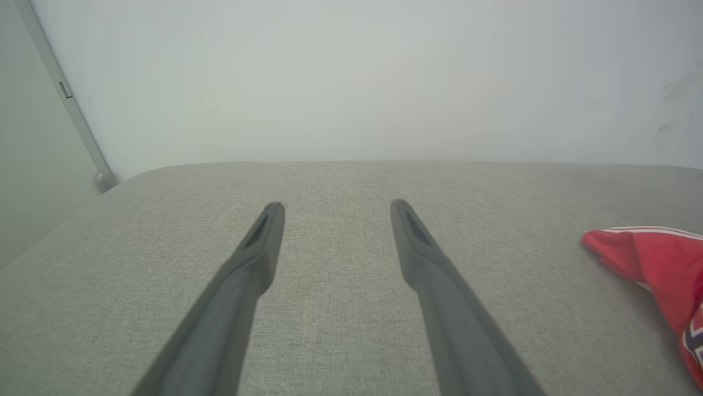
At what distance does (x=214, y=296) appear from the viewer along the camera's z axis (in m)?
0.065

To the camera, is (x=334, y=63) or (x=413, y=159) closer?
(x=334, y=63)

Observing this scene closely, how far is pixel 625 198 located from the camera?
0.344 metres

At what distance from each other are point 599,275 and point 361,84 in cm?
49.6

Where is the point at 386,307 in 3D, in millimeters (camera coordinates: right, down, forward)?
(30, 94, 212)

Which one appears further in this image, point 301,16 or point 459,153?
point 459,153

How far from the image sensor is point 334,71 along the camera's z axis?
1.834 feet

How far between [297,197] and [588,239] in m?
0.323

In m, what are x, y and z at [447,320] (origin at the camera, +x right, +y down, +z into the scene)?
(0.022, 0.030, 0.060)

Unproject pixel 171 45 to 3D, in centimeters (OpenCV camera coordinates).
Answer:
(-36.6, -29.7, 53.9)

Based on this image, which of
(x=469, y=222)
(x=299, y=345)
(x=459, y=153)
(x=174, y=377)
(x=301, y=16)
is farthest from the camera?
(x=459, y=153)

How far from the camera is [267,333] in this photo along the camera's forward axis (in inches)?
7.75

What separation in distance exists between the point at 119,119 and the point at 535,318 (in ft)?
2.805

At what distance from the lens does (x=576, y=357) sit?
17.8 cm

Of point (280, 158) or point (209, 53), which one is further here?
point (280, 158)

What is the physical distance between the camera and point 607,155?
2.085 ft

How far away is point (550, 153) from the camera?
64.0 centimetres

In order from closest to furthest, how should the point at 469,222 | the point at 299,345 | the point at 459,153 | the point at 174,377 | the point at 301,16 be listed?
the point at 174,377 < the point at 299,345 < the point at 469,222 < the point at 301,16 < the point at 459,153

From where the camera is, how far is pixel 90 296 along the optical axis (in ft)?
0.741

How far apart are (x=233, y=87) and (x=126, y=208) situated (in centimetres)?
34.3

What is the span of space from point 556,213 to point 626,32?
0.508 metres

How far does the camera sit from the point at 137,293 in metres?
0.227

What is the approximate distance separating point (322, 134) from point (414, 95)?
224 mm
